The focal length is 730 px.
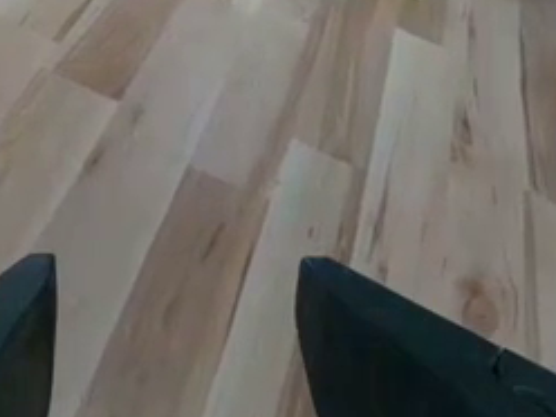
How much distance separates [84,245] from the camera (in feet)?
1.010

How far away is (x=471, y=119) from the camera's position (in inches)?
18.62

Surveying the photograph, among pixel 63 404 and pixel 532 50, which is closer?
pixel 63 404

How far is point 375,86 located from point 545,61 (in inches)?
6.22

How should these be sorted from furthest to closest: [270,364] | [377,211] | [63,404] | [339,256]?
[377,211] → [339,256] → [270,364] → [63,404]

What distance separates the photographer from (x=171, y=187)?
1.137 ft

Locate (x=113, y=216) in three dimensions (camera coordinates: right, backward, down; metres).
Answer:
(-0.075, -0.323, 0.004)

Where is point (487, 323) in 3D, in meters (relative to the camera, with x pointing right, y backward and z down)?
(0.096, -0.375, 0.054)

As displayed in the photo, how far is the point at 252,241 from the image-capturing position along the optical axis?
34.7 centimetres

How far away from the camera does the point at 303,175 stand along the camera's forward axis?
386mm

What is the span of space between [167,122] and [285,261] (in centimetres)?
9.3

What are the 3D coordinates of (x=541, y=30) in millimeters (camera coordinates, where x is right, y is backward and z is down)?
(189, -577, -132)

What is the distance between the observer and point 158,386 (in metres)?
0.285

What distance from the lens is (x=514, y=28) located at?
563 millimetres

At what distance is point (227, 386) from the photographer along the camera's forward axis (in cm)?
29.8

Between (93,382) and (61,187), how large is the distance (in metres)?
0.093

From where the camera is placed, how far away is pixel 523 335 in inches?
14.99

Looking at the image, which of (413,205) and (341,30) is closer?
(413,205)

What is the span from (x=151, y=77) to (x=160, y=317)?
14.4cm

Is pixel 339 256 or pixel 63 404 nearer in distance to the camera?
pixel 63 404

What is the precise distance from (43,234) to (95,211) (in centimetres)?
2.8

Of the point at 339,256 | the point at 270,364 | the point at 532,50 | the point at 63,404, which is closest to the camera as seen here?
the point at 63,404

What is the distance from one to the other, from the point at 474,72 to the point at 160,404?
1.073 feet
